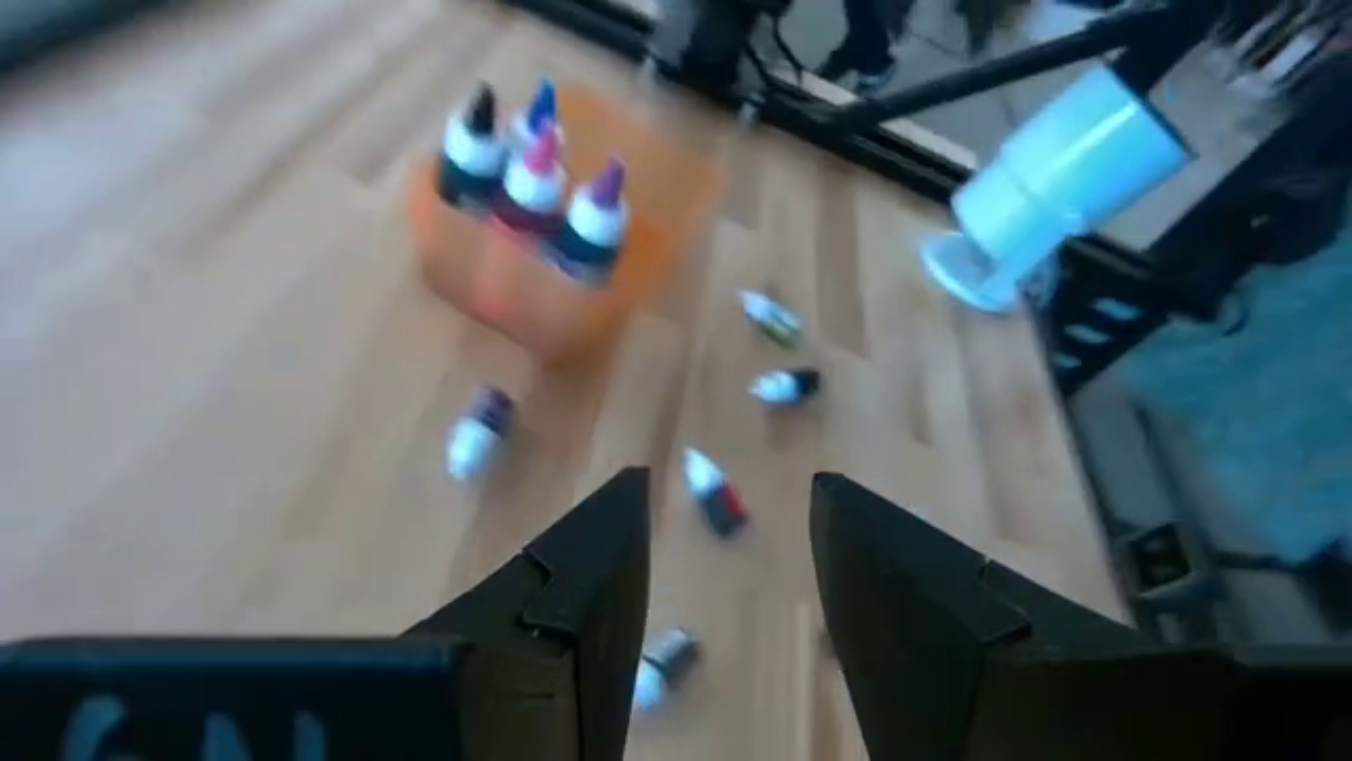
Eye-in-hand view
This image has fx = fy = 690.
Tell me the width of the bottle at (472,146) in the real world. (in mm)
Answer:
31 mm.
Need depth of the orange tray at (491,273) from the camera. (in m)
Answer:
0.365 m.
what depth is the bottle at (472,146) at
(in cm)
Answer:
33.6 cm.
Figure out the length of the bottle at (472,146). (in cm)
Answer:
6.1 cm.
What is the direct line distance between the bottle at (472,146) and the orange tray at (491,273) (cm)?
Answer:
6.5 cm.
